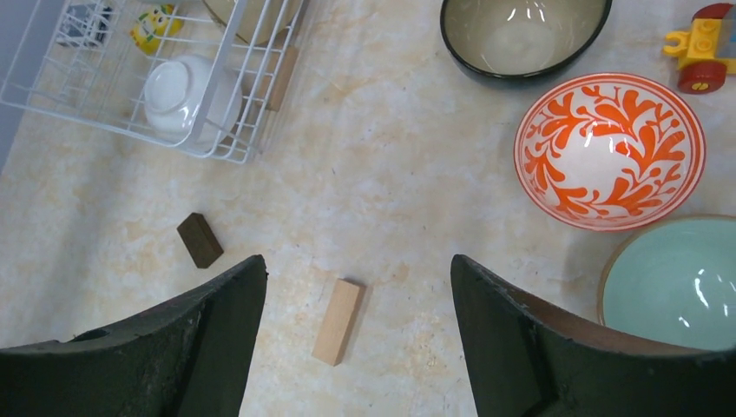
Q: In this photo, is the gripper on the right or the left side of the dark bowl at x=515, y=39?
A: Left
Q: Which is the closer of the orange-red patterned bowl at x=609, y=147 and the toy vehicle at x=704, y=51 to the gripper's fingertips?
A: The orange-red patterned bowl
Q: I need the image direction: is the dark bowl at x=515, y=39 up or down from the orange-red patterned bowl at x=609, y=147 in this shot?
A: Up
